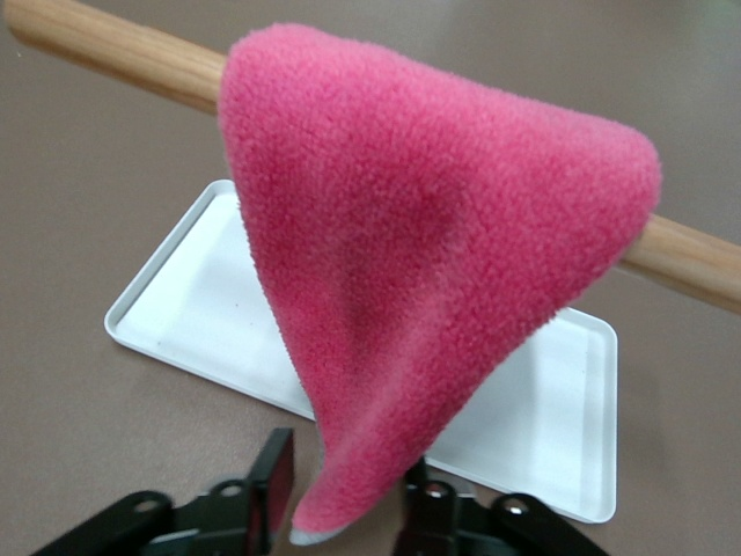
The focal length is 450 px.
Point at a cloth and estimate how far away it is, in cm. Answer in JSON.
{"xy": [428, 265], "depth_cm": 10.2}
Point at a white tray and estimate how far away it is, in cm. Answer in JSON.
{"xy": [191, 306], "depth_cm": 21.5}
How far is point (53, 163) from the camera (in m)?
0.249
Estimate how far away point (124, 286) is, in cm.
21.7
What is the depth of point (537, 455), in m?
0.206
